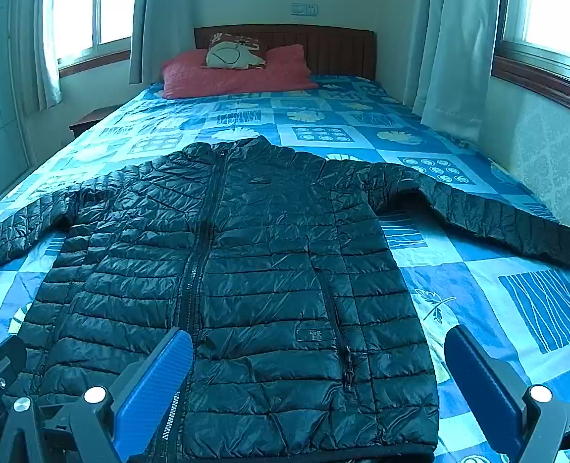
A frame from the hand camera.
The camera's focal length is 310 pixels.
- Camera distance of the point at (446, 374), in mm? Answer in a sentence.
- The distance between the lens and the point at (446, 374) is 270 mm.
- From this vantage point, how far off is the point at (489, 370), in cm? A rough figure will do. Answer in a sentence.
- The estimated depth of the point at (489, 370) from the camera is 7 cm.
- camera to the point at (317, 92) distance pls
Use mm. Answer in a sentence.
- The point at (317, 92) appears at a camera distance of 1428 mm.
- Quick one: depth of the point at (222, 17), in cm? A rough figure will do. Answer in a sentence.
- The distance from the camera to the point at (222, 17) is 159 cm.
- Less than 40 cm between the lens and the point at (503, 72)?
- No.
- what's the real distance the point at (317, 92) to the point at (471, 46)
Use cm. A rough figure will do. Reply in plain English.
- Straight-line distance, the point at (317, 92) to the point at (471, 46): 90 cm.
